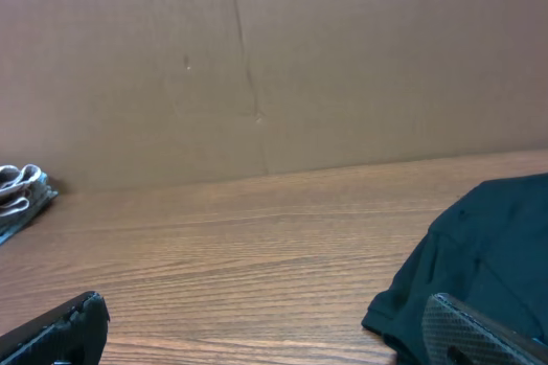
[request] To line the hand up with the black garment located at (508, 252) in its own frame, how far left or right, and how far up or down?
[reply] 9.0 inches right / 4.6 inches down
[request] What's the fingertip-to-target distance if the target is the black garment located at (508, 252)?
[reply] 12.6 inches
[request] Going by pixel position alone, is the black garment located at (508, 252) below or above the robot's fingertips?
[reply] above
